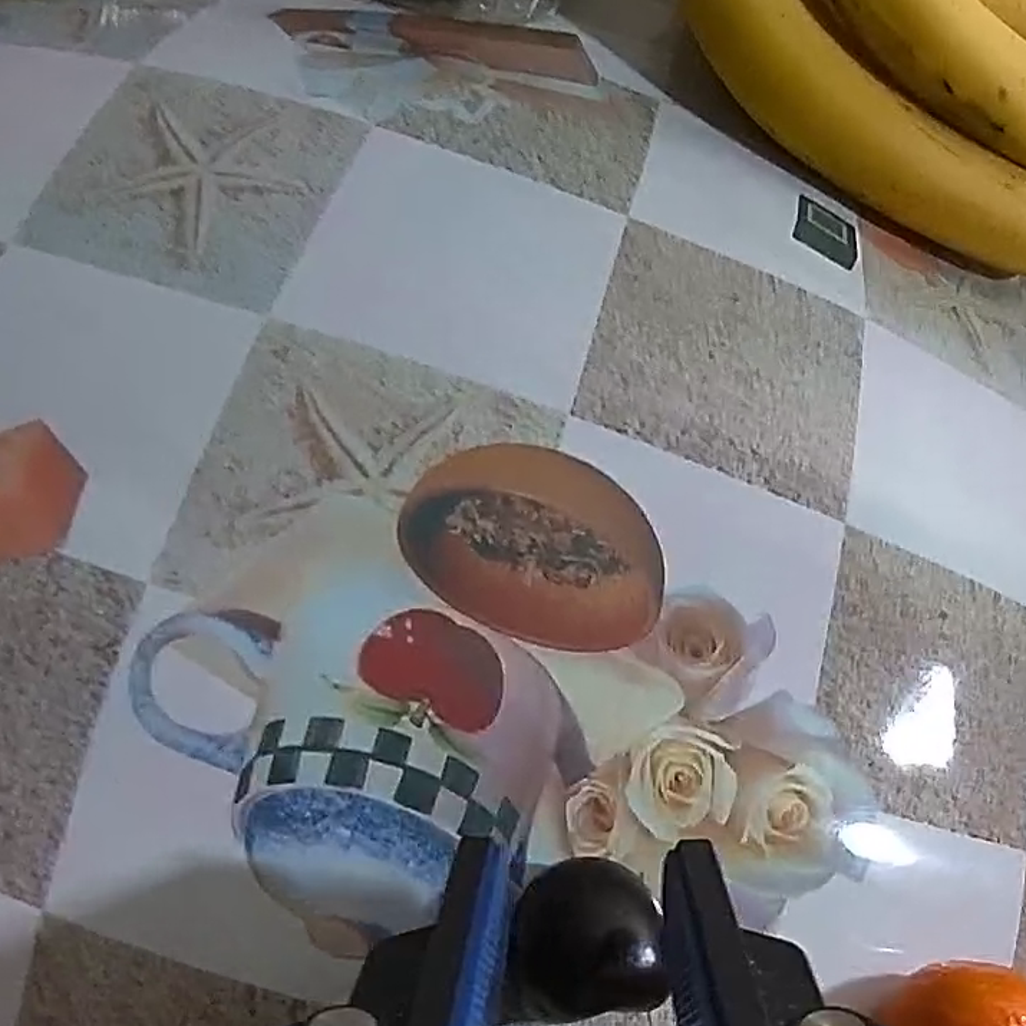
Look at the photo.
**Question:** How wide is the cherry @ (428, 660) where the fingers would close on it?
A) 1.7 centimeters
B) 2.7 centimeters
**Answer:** A) 1.7 centimeters

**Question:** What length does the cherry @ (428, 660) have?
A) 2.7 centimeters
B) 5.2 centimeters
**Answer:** A) 2.7 centimeters

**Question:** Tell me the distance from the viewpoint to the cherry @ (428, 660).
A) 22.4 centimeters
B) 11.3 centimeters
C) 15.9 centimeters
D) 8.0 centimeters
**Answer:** C) 15.9 centimeters

